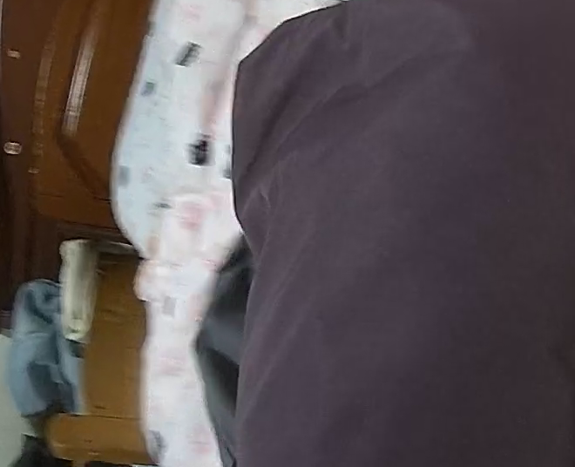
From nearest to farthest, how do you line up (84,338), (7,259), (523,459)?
(523,459), (84,338), (7,259)

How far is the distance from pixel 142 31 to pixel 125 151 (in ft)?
1.035

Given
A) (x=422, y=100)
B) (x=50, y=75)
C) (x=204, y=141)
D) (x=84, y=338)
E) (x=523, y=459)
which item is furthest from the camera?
(x=50, y=75)

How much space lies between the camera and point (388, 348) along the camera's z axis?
0.075 metres

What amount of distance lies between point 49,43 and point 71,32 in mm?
56

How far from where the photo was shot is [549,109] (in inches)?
3.32

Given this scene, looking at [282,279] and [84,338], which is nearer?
[282,279]

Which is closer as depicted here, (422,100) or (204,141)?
(422,100)

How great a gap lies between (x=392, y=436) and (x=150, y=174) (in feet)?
2.165

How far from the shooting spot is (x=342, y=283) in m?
0.083

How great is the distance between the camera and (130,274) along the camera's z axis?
1079 millimetres

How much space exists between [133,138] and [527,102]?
73.4 centimetres

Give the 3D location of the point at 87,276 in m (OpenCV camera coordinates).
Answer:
(-0.395, 0.073, 1.002)

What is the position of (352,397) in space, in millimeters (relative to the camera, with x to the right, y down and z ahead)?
(9, 23, 73)

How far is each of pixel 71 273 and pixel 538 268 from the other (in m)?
1.034

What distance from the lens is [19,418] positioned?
4.072 ft

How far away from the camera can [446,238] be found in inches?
3.09

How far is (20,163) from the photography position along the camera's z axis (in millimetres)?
1042

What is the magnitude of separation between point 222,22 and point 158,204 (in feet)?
0.802

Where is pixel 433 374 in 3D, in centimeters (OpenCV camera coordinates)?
(2.0, 2.0, 7.2)

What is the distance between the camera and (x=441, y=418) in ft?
0.228

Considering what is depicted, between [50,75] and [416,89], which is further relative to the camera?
[50,75]

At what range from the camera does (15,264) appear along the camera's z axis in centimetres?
110.2
